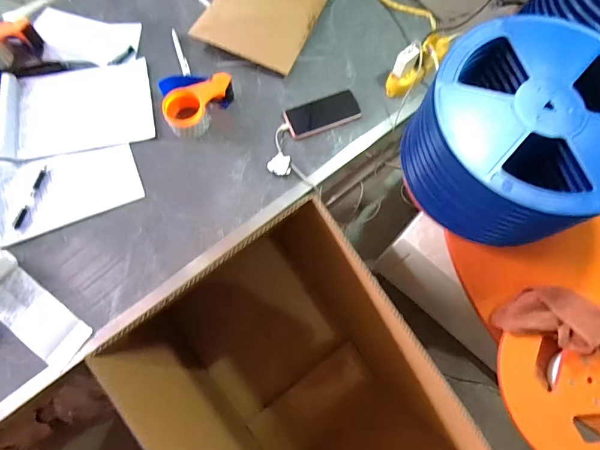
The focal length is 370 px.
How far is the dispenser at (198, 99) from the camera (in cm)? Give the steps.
Endpoints: (163, 118), (233, 91)
Physical size ≈ 15.3 cm
Size in the image = √((233 - 163)² + (118 - 91)²) = 75 px
Distance from the camera = focal length × physical size / size in the image = 370 × 15.3 / 75 = 75.5 cm
